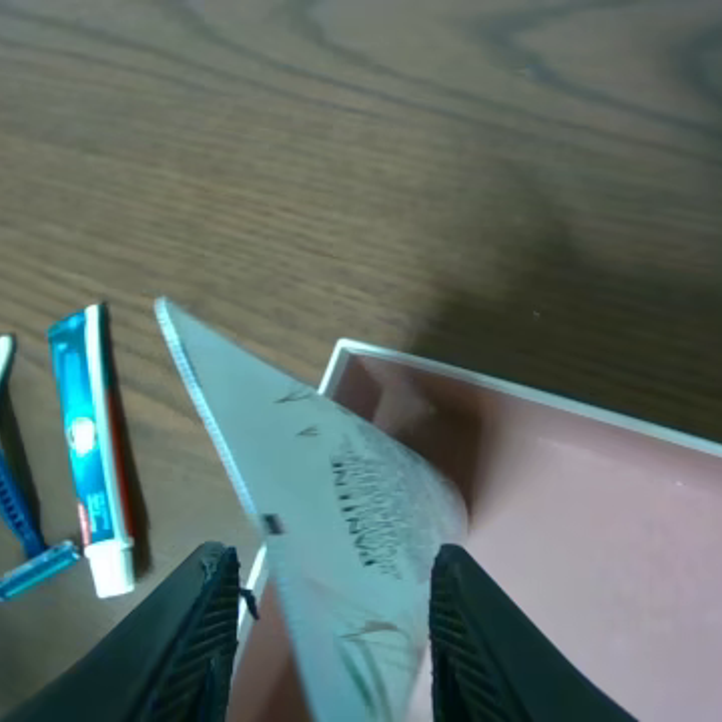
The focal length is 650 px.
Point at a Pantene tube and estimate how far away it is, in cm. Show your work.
Pixel: (77, 333)
Endpoints: (75, 314), (117, 593)
Size in pixels = sqrt((117 - 75)**2 + (593 - 314)**2) = 282 px
Actual size ~ 14.4 cm
Distance = focal length * actual size / size in pixels = 650 * 14.4 / 282 = 33.2 cm
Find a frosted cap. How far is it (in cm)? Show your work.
Pixel: (107, 554)
Endpoints: (105, 540), (121, 594)
Size in pixels = sqrt((121 - 105)**2 + (594 - 540)**2) = 56 px
Actual size ~ 2.5 cm
Distance = focal length * actual size / size in pixels = 650 * 2.5 / 56 = 29.0 cm
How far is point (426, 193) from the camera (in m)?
0.318
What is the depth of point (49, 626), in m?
0.313
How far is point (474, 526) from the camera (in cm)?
27.8
